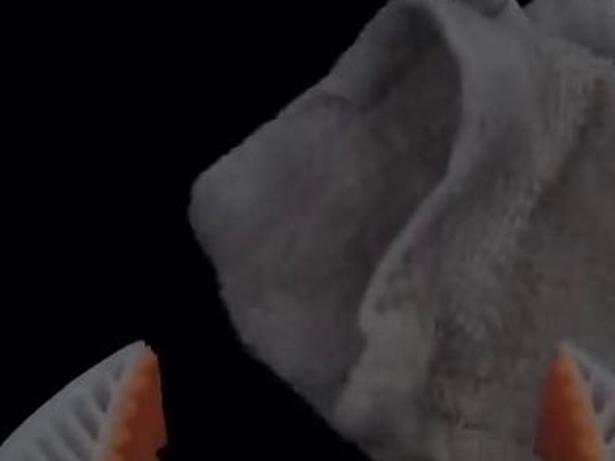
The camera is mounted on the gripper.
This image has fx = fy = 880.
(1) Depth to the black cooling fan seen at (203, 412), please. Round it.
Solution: no black cooling fan in view
